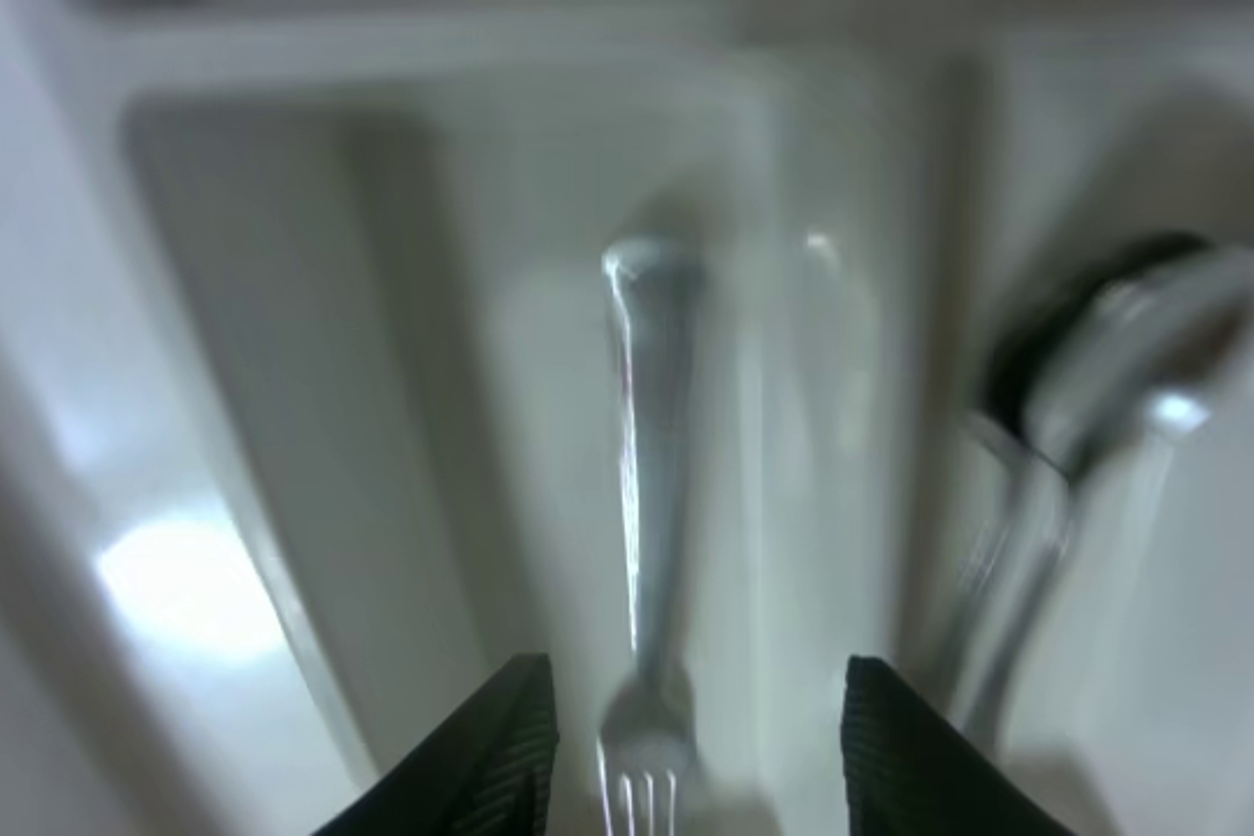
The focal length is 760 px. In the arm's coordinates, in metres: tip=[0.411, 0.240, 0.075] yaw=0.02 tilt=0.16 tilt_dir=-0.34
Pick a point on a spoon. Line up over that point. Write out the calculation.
Spoon: at (1127, 349)
Going straight down, the gripper lands at: (639, 408)
Gap right in the image: about 0.106 m
Gap up in the image: about 0.012 m
Image right, in the arm's axes = (cos(yaw), sin(yaw)) = (cos(0.02), sin(0.02)) = (1.000, 0.020)
Image up, in the arm's axes = (-sin(yaw), cos(yaw)) = (-0.020, 1.000)
Move = gap right * image right + gap up * image up = 0.106 * (1.000, 0.020) + 0.012 * (-0.020, 1.000) = (0.106, 0.014) m
New position = tip + move = (0.411, 0.240) + (0.106, 0.014) = (0.517, 0.254) m
Length of the move = sqrt(0.106^2 + 0.014^2) = 0.107 m
Lined up to begin with (within 0.02 m)? 0.107 >= 0.02, so no
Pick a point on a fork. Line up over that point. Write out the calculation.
Fork: at (646, 465)
Going straight down, the gripper lands at: (639, 408)
Gap right in the image: about 0.001 m
Gap up in the image: about -0.015 m
Image right, in the arm's axes = (cos(yaw), sin(yaw)) = (cos(0.02), sin(0.02)) = (1.000, 0.020)
Image up, in the arm's axes = (-sin(yaw), cos(yaw)) = (-0.020, 1.000)
Move = gap right * image right + gap up * image up = 0.001 * (1.000, 0.020) + (-0.015) * (-0.020, 1.000) = (0.001, -0.015) m
New position = tip + move = (0.411, 0.240) + (0.001, -0.015) = (0.412, 0.225) m
Length of the move = sqrt(0.001^2 + (-0.015)^2) = 0.015 m
Lined up to begin with (within 0.02 m)? 0.015 < 0.02, so yes
